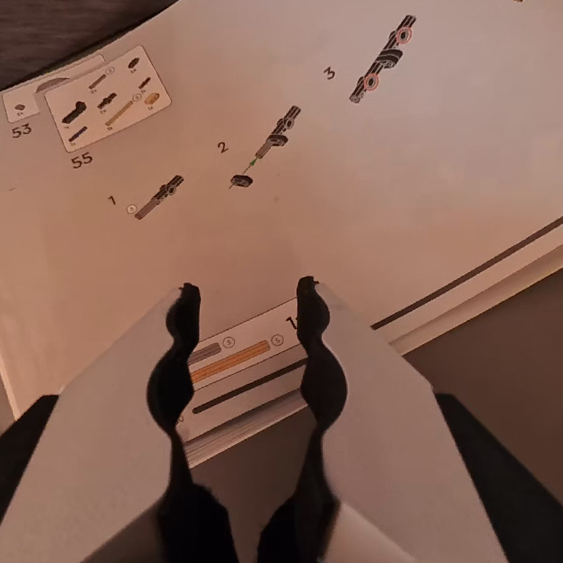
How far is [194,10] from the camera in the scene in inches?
9.83

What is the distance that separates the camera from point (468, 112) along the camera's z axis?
0.19 m

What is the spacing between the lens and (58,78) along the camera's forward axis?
9.72 inches

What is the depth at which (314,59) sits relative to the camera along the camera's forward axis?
22.1 cm

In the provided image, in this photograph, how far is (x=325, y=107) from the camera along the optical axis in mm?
212

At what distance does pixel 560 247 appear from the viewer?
0.565ft

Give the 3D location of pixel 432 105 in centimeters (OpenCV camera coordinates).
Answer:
(5.6, -6.3, 19.6)

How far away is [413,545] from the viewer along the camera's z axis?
2.50 inches

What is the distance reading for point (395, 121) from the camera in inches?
7.86

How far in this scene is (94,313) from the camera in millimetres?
186
